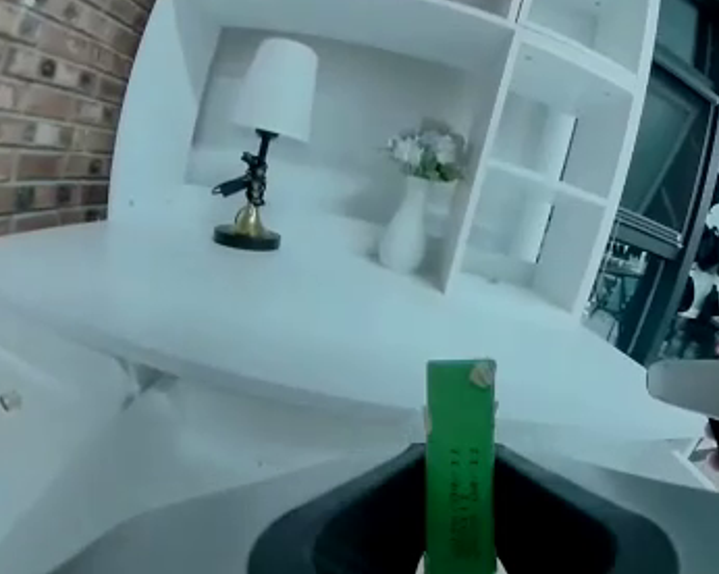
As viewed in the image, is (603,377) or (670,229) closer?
(603,377)

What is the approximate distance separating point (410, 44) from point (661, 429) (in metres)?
0.823

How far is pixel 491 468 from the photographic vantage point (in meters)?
0.082

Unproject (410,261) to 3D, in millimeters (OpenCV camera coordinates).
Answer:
(105, -55, 652)

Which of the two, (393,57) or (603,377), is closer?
(603,377)

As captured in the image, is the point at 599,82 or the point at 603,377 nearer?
the point at 603,377

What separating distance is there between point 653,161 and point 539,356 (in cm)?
149.4

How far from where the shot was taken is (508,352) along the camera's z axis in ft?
1.057

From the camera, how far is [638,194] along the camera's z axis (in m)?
1.068

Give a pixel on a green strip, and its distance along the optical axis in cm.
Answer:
[460,416], 8.9 cm

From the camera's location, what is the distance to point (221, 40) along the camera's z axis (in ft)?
2.353

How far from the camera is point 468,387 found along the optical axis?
0.090 metres

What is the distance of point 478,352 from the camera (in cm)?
31.6

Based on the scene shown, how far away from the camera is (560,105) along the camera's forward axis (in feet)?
1.887

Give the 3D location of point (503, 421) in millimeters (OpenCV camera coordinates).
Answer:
(100, 99, 199)

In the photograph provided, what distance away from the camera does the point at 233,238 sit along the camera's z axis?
0.581m

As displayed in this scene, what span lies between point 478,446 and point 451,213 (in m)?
0.613

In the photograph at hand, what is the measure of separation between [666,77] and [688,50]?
1.296 ft
